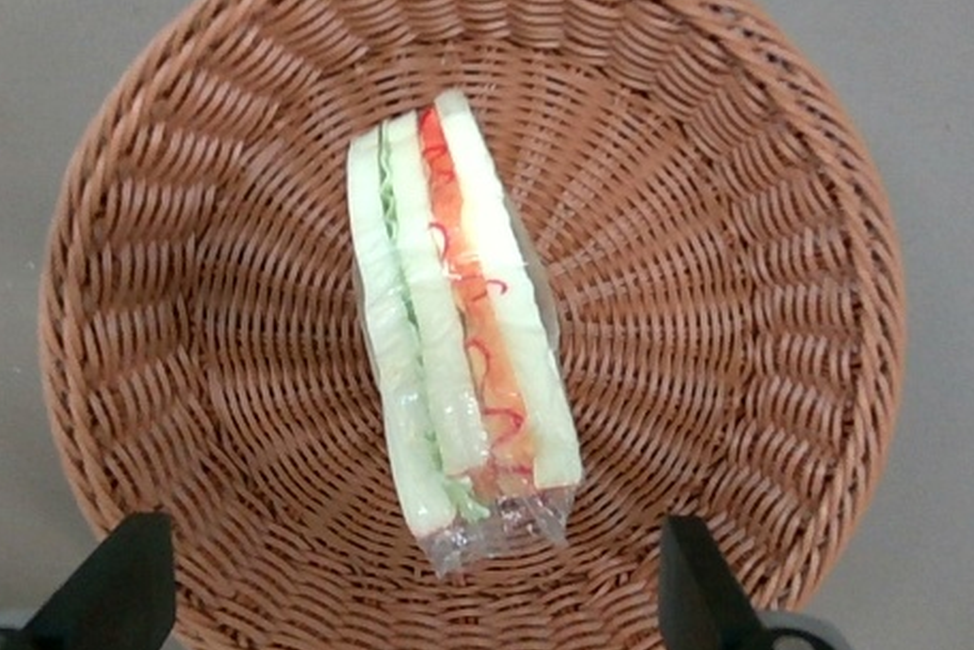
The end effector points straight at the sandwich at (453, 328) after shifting 0.5 centimetres to the right and 2.6 centimetres up.
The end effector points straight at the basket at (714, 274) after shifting 10.1 centimetres to the right and 2.2 centimetres up.
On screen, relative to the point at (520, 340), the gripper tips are lower.
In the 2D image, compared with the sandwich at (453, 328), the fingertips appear lower.
